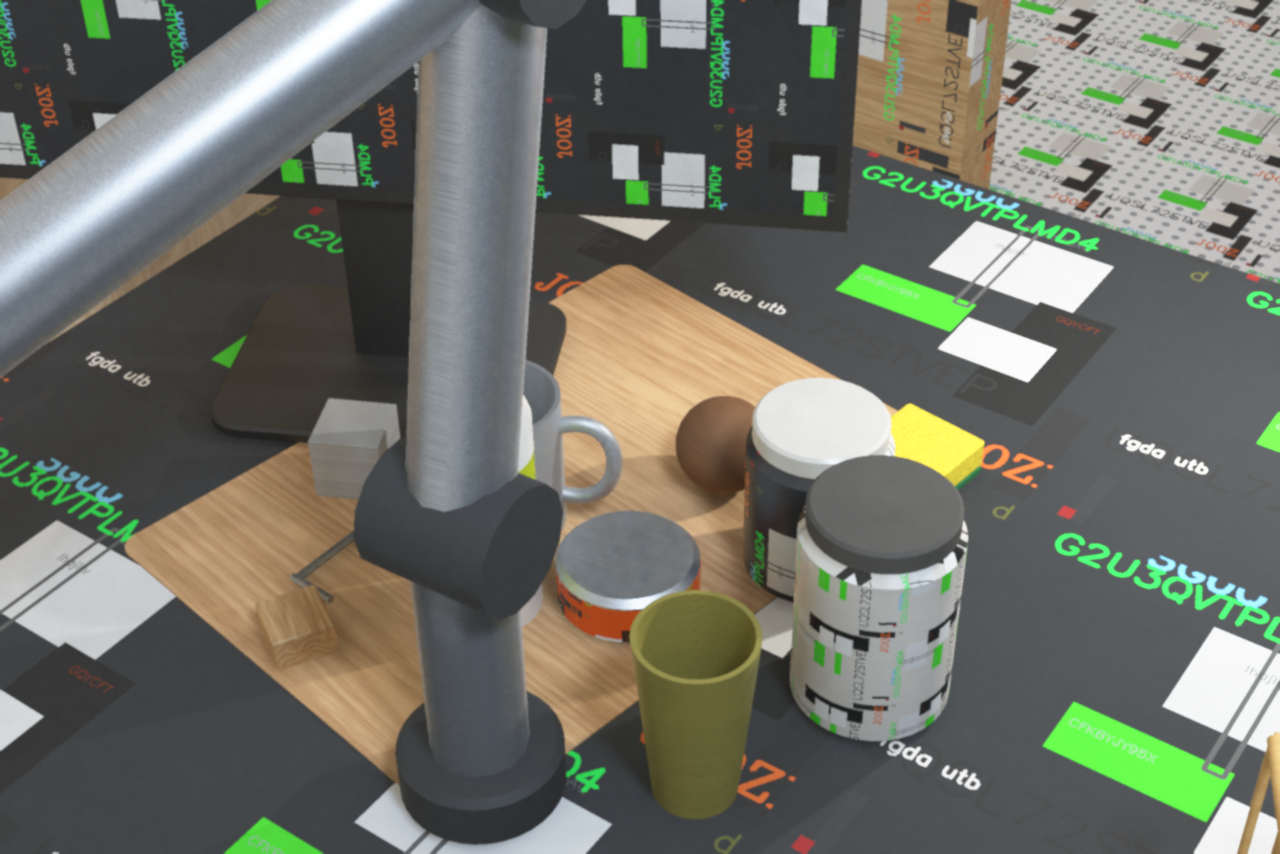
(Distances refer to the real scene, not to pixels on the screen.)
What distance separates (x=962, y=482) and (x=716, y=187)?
9.53 inches

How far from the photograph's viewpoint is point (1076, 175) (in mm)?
3007

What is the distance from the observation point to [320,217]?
146.6cm

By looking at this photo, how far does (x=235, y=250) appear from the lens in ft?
4.696

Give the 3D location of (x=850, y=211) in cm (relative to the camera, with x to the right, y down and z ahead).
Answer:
(16.2, -16.6, 146.3)

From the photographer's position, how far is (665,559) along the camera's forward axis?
3.617ft

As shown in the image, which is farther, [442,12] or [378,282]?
[378,282]

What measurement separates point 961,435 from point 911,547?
262mm

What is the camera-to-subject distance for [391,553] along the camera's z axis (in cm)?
88.5

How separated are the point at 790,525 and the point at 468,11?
0.424 metres

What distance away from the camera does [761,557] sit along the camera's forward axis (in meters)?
1.111

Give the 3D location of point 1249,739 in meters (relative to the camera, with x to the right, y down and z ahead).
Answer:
(0.333, 0.171, 1.036)

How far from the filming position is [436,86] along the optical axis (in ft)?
2.546

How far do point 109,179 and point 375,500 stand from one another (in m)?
0.231

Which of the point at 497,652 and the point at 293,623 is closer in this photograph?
the point at 497,652

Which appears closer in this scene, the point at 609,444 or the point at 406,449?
the point at 406,449

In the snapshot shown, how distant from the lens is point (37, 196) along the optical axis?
0.706m
